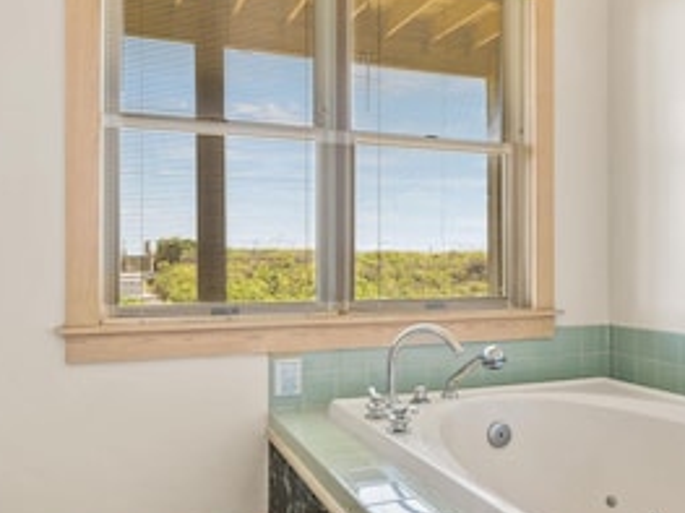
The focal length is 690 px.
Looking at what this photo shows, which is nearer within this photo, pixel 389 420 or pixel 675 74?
pixel 389 420

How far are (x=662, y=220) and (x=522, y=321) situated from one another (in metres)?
0.64

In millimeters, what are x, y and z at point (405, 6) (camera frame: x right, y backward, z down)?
(248, -2572, -927)

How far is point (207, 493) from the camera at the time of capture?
224 centimetres

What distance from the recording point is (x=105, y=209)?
2.25 meters

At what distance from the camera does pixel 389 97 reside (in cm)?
254

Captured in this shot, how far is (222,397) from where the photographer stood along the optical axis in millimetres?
2259

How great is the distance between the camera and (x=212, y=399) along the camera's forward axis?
2249mm

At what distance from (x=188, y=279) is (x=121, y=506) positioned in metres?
0.72

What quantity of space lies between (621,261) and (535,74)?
0.81 m

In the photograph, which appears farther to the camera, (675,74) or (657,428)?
(675,74)

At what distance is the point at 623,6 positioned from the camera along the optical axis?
2624 millimetres

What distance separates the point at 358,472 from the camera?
1.62 metres

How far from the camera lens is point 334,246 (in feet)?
8.07

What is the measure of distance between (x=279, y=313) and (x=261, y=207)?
369mm

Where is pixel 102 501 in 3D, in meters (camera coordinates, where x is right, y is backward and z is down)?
(-0.71, -2.16, 0.74)

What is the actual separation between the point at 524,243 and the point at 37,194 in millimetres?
1696

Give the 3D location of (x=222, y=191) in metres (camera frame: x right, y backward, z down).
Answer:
(-0.38, -2.36, -0.21)

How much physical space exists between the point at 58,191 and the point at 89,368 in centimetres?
53

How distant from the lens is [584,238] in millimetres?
2679

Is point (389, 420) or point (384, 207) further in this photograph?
point (384, 207)
